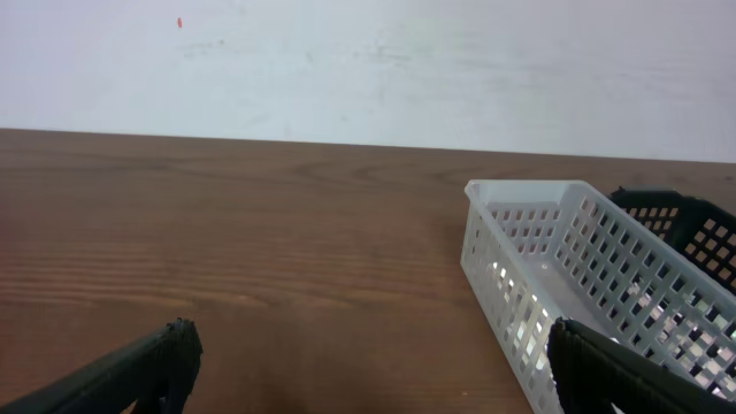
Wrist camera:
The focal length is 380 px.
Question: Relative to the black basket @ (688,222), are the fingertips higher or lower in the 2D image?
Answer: lower

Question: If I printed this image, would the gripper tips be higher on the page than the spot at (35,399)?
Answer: yes

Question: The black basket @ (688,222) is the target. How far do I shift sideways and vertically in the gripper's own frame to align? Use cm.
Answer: 31.4 to the right / 10.2 down

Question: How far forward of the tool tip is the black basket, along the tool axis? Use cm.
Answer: 25.2

